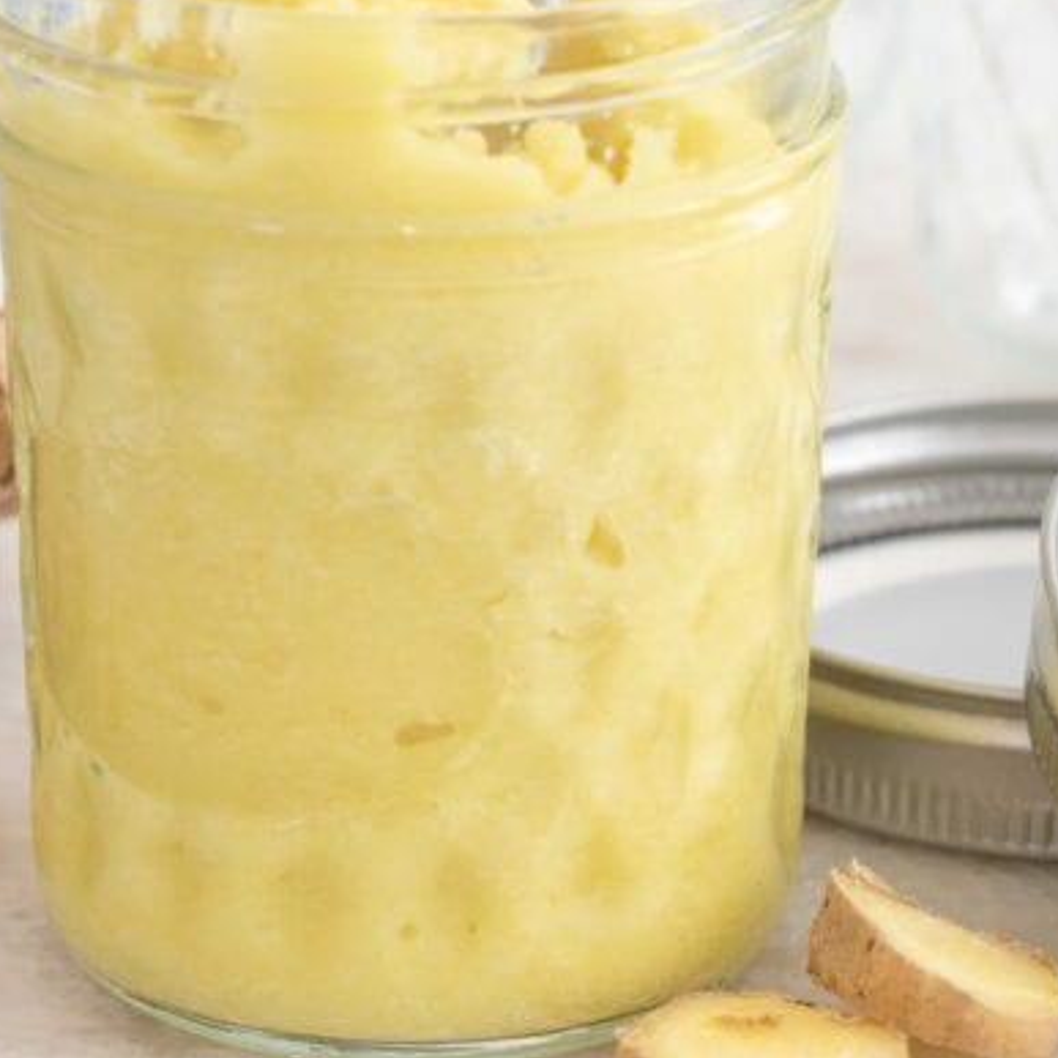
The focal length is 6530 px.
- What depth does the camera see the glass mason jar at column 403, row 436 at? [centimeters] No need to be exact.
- About 50 centimeters from the camera.
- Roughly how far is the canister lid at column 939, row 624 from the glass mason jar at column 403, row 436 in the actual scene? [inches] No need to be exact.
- Straight line: 4 inches.
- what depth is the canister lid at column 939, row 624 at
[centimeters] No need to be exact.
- That's 58 centimeters.
